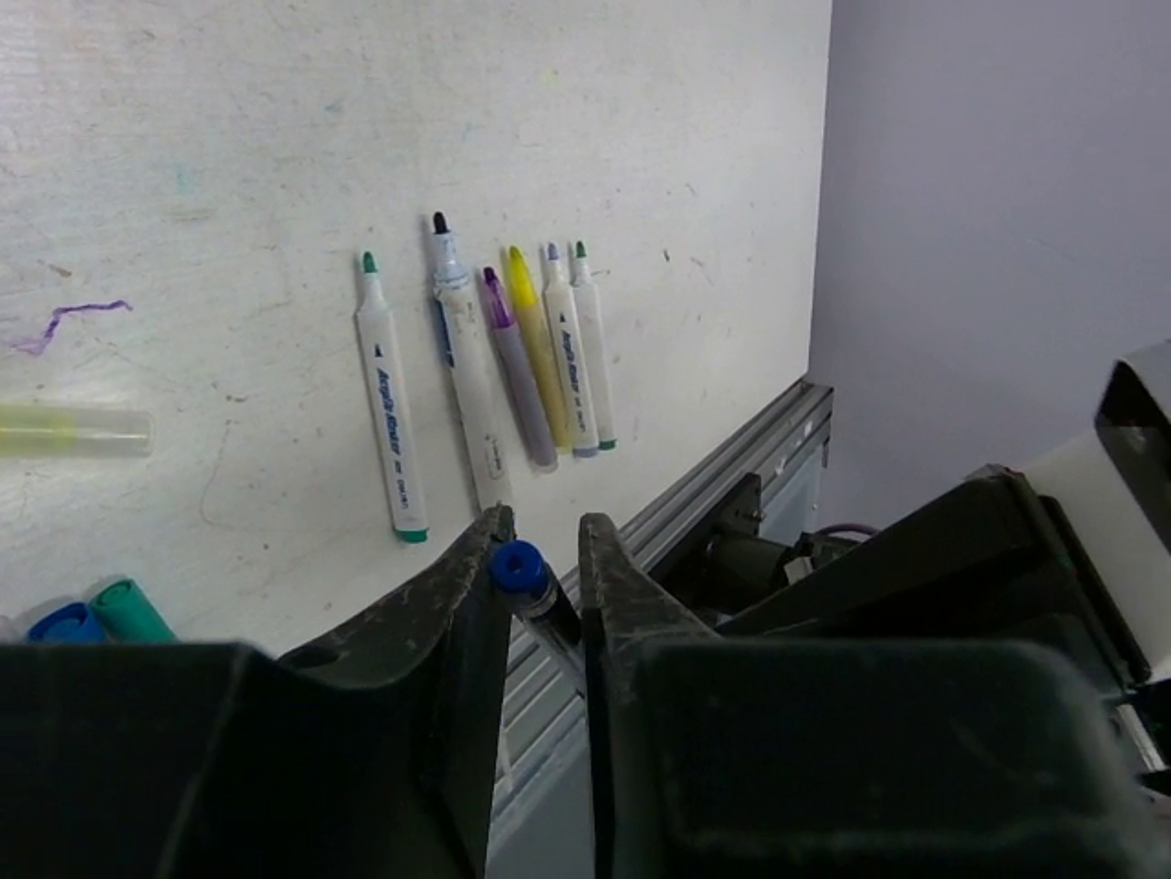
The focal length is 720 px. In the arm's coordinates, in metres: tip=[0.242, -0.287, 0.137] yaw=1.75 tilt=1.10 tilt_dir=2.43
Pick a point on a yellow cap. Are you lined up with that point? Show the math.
Yellow cap: at (74, 431)
Going straight down, the gripper lands at: (212, 436)
Gap right in the picture ≈ -0.037 m
Gap up in the picture ≈ 0.010 m
Picture right, in the arm's axes = (cos(yaw), sin(yaw)) = (cos(1.75), sin(1.75)) = (-0.178, 0.984)
Picture up, in the arm's axes = (-sin(yaw), cos(yaw)) = (-0.984, -0.178)
Move = gap right * picture right + gap up * picture up = -0.037 * (-0.178, 0.984) + 0.010 * (-0.984, -0.178) = (-0.003, -0.038) m
Target = tip + move = (0.242, -0.287) + (-0.003, -0.038) = (0.239, -0.325) m
Length of the move = sqrt((-0.003)^2 + (-0.038)^2) = 0.038 m
Lined up (within 0.02 m)? 0.038 >= 0.02, so no
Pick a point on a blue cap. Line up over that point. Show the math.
Blue cap: at (66, 623)
Going straight down, the gripper lands at: (212, 436)
Gap right in the picture ≈ -0.050 m
Gap up in the picture ≈ -0.039 m
Picture right, in the arm's axes = (cos(yaw), sin(yaw)) = (cos(1.75), sin(1.75)) = (-0.178, 0.984)
Picture up, in the arm's axes = (-sin(yaw), cos(yaw)) = (-0.984, -0.178)
Move = gap right * picture right + gap up * picture up = -0.050 * (-0.178, 0.984) + (-0.039) * (-0.984, -0.178) = (0.047, -0.042) m
Target = tip + move = (0.242, -0.287) + (0.047, -0.042) = (0.289, -0.329) m
Length of the move = sqrt(0.047^2 + (-0.042)^2) = 0.063 m
Lined up before the move (within 0.02 m)? 0.063 >= 0.02, so no
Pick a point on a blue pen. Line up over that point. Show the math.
Blue pen: at (518, 564)
Going straight down, the gripper lands at: (212, 436)
Gap right in the picture ≈ -0.026 m, ignoring height (the point only appears right of the landing spot because of the viewpoint)
Gap up in the picture ≈ 0.006 m, ignoring height (the point only appears below the landing spot because of the viewpoint)
Picture right, in the arm's axes = (cos(yaw), sin(yaw)) = (cos(1.75), sin(1.75)) = (-0.178, 0.984)
Picture up, in the arm's axes = (-sin(yaw), cos(yaw)) = (-0.984, -0.178)
Move = gap right * picture right + gap up * picture up = -0.026 * (-0.178, 0.984) + 0.006 * (-0.984, -0.178) = (-0.001, -0.027) m
Target = tip + move = (0.242, -0.287) + (-0.001, -0.027) = (0.241, -0.314) m
Length of the move = sqrt((-0.001)^2 + (-0.027)^2) = 0.027 m
Lined up before the move (within 0.02 m)? 0.027 >= 0.02, so no
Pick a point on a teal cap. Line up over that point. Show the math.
Teal cap: at (132, 608)
Going straight down, the gripper lands at: (212, 436)
Gap right in the picture ≈ -0.035 m
Gap up in the picture ≈ -0.040 m
Picture right, in the arm's axes = (cos(yaw), sin(yaw)) = (cos(1.75), sin(1.75)) = (-0.178, 0.984)
Picture up, in the arm's axes = (-sin(yaw), cos(yaw)) = (-0.984, -0.178)
Move = gap right * picture right + gap up * picture up = -0.035 * (-0.178, 0.984) + (-0.040) * (-0.984, -0.178) = (0.046, -0.027) m
Target = tip + move = (0.242, -0.287) + (0.046, -0.027) = (0.288, -0.314) m
Length of the move = sqrt(0.046^2 + (-0.027)^2) = 0.053 m
Lined up before the move (within 0.02 m)? 0.053 >= 0.02, so no
